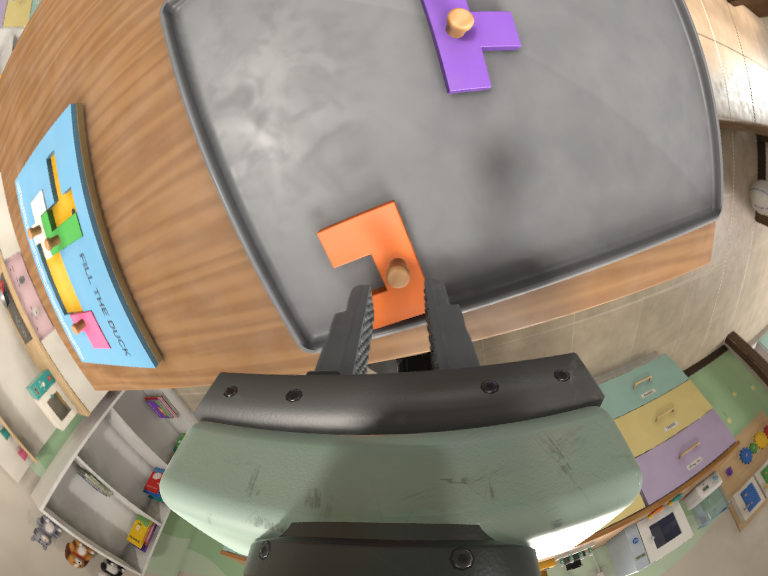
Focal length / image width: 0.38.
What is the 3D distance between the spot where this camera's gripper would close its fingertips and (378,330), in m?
0.062

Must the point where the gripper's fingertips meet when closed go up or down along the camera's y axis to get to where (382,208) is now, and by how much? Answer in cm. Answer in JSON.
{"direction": "up", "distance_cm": 5.5}

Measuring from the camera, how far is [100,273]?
0.668 ft

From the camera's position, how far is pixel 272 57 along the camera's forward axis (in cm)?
14.2

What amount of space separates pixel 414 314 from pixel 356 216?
82 millimetres

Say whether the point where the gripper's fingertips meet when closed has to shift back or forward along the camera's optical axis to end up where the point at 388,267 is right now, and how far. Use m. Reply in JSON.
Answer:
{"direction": "forward", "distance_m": 0.032}

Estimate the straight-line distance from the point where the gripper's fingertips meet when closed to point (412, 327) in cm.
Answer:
5.6

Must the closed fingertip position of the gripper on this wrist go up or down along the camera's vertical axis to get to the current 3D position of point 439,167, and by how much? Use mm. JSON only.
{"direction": "up", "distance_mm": 83}

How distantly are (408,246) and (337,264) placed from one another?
0.050m

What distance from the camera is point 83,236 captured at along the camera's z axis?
0.185 metres

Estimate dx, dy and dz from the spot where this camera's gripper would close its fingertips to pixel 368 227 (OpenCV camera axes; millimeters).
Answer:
(-18, -44, 21)

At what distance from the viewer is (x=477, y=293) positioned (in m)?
0.210

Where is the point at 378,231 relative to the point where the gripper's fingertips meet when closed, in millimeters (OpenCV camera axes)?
(-12, -42, 22)

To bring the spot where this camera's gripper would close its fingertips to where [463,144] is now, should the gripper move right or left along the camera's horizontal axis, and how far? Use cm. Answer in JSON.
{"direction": "right", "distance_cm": 4.3}

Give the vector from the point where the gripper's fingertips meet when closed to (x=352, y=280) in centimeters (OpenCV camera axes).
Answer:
(-3.1, -1.1, 4.9)

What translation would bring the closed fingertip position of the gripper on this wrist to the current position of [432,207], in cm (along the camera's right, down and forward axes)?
(2.4, -5.9, 2.3)

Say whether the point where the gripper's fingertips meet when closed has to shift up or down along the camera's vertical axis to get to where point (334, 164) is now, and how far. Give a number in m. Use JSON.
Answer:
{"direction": "up", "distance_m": 0.086}

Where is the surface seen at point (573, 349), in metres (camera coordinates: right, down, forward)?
(0.925, 0.300, 1.197)

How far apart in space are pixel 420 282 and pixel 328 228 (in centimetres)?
7.2

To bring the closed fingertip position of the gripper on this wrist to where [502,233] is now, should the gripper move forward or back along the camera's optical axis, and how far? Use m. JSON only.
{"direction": "forward", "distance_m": 0.028}
